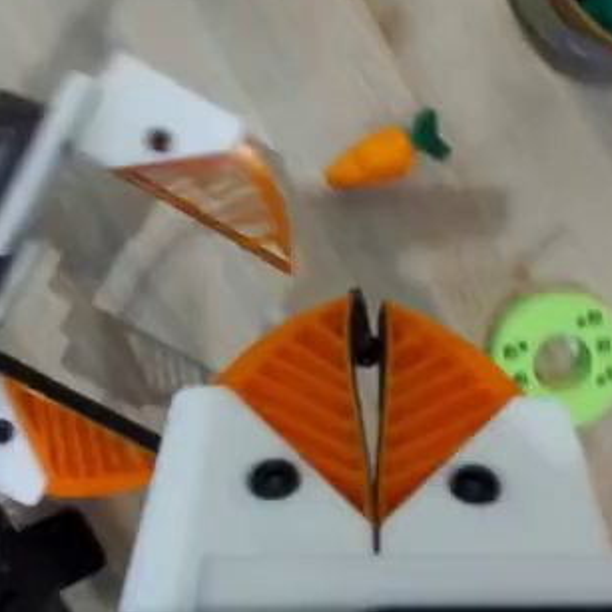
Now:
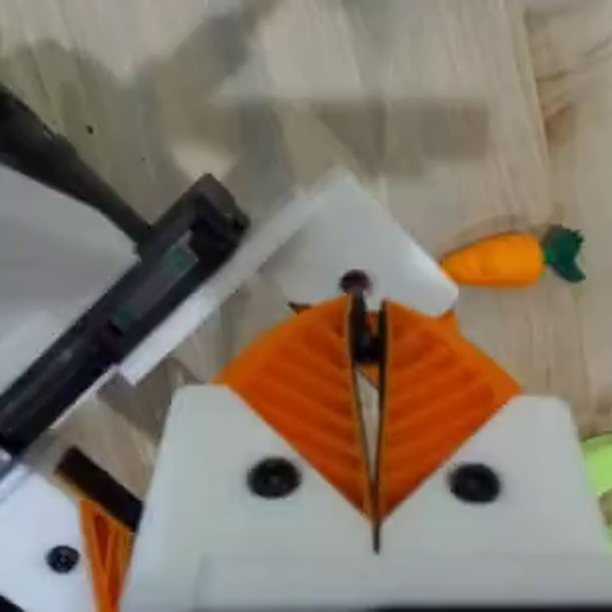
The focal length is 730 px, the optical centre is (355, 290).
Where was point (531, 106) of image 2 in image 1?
[363, 16]
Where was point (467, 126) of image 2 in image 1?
[315, 49]
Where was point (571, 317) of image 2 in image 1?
[460, 195]
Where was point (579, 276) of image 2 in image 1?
[446, 148]
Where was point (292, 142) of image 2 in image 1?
hidden
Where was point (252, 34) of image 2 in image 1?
[108, 24]
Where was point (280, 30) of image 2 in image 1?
[129, 12]
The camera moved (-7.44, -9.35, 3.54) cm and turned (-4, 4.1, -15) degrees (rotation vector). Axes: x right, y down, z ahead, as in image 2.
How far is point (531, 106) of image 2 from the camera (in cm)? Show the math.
Same point in image 1: (363, 16)
Lens distortion: small
Corrected for the turn = (363, 16) rotated by (4, -4.1, 15) degrees = (390, -38)
Parallax in y = -38 - 106 = -144 px
Pixels from centre = -38 - 290 = -328 px
Depth = (focal length * move down - pixels from centre * move ahead) / parallax = (730 * (-9.35) - (-328) * 3.54) / (-144) = (-6825.5 - (-1161.12)) / (-144) = -5664.38 / (-144) = 39.3 cm
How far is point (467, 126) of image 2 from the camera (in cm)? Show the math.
Same point in image 1: (315, 49)
Lens distortion: small
Corrected for the turn = (315, 49) rotated by (4, -4.1, 15) degrees = (334, -18)
Parallax in y = -18 - 126 = -144 px
Pixels from centre = -18 - 290 = -308 px
Depth = (focal length * move down - pixels from centre * move ahead) / parallax = (730 * (-9.35) - (-308) * 3.54) / (-144) = (-6825.5 - (-1090.32)) / (-144) = -5735.18 / (-144) = 39.8 cm
